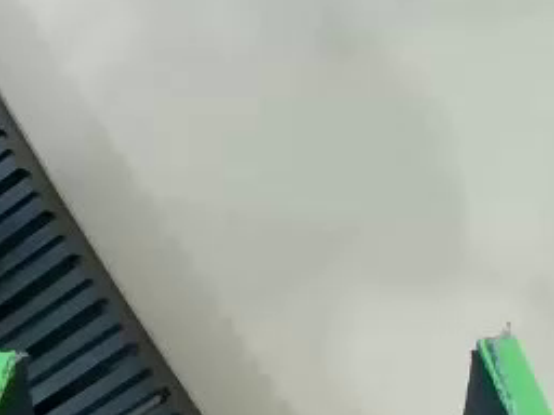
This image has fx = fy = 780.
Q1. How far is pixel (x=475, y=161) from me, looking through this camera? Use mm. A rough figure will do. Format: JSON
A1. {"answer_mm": 243}

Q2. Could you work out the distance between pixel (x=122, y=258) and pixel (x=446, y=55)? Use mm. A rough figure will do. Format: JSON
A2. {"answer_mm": 123}

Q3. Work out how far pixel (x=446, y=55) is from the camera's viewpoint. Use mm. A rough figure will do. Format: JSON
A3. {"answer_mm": 245}

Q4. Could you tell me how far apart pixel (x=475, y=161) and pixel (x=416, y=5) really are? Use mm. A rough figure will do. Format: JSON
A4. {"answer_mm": 54}

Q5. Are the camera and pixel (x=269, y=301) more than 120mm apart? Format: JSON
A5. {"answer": true}

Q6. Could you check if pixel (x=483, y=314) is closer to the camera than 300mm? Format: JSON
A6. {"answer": true}

